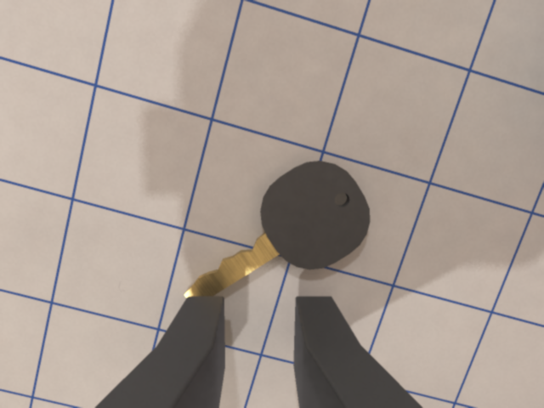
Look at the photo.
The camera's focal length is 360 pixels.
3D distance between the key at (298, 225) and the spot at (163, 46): 6 centimeters
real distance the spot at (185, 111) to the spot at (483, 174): 8 centimeters
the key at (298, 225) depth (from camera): 10 centimeters
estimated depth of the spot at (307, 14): 9 centimeters
